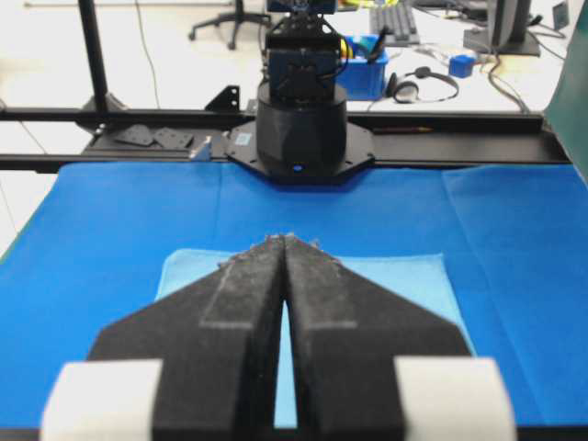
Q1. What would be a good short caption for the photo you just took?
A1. Gripper over a blue-covered table

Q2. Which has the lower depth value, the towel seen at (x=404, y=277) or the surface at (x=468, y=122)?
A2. the towel seen at (x=404, y=277)

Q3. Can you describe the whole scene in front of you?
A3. My dark gripper, with pale pads on its fingers, is over a table covered in blue cloth with a lighter blue cloth laid on top. A black, robot-like device stands at the far edge beside a black frame. Behind it are a blue bin, a headset, a keyboard and the base of an office chair.

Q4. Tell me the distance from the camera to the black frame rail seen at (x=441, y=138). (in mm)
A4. 824 millimetres

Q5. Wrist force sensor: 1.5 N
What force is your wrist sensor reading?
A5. 1.5 N

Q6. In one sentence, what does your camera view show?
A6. It shows my gripper above a light blue cloth on a blue-covered table, with a black device at the far edge and office clutter behind it.

